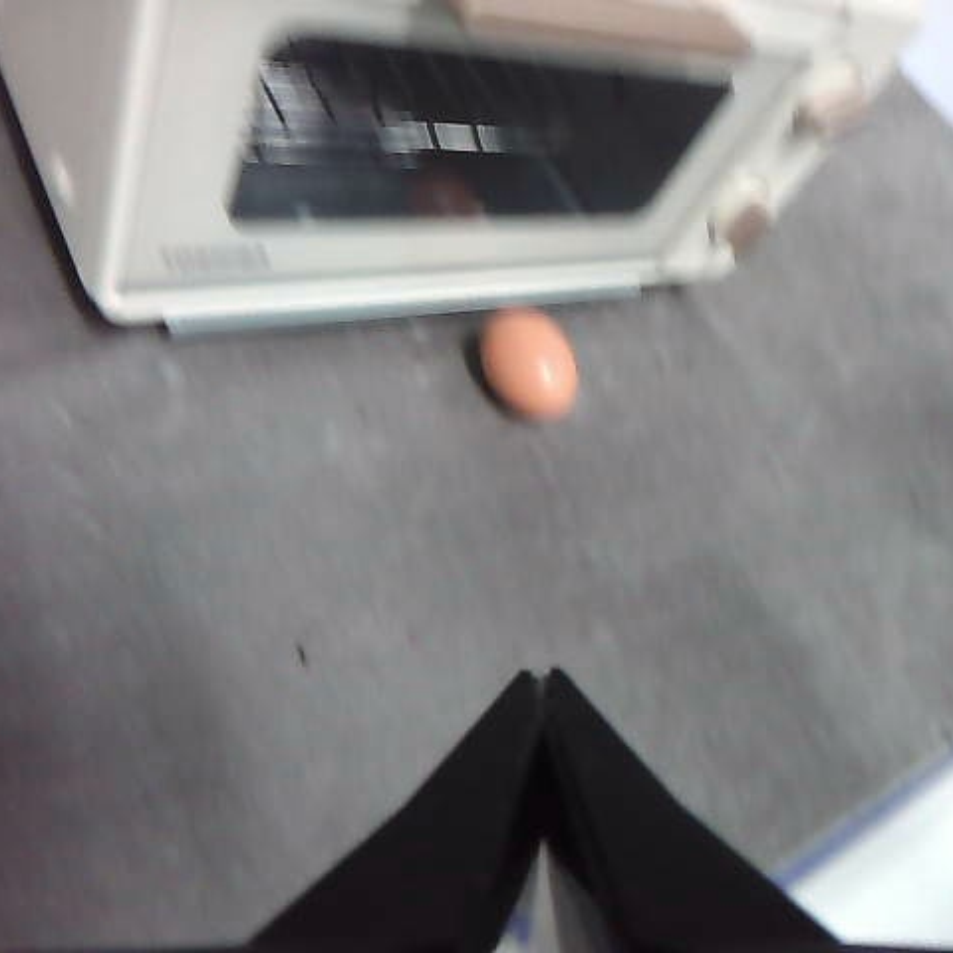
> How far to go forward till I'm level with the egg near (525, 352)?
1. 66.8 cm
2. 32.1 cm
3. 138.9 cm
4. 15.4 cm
2
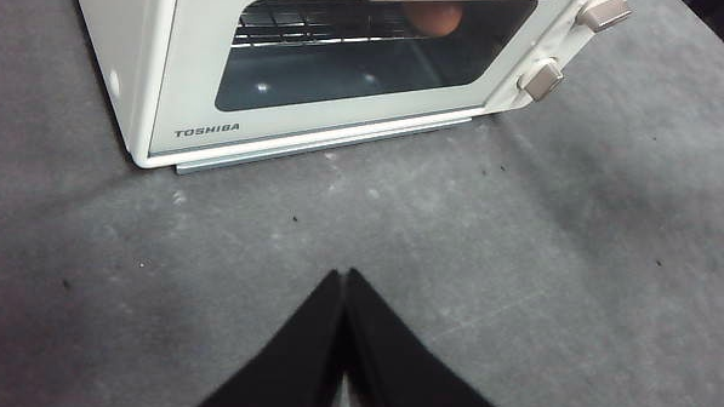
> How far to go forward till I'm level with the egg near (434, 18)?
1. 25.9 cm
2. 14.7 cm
1
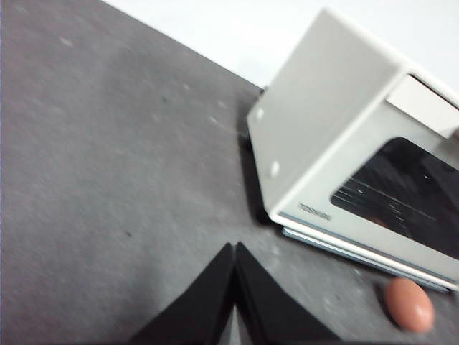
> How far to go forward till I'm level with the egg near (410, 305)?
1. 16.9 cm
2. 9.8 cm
1
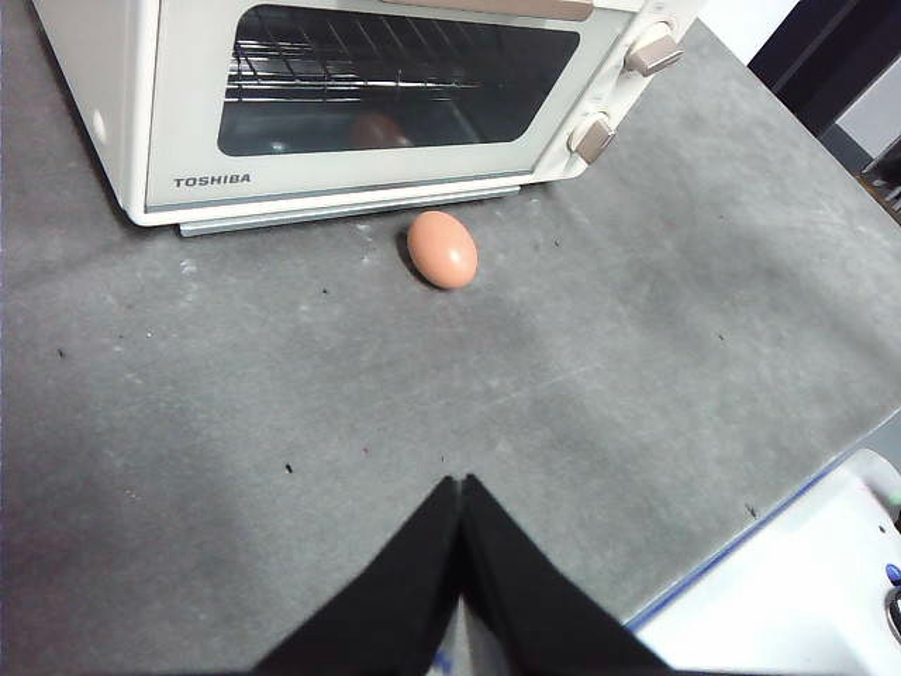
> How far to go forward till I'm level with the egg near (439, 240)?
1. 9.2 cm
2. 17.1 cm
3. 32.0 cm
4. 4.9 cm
3
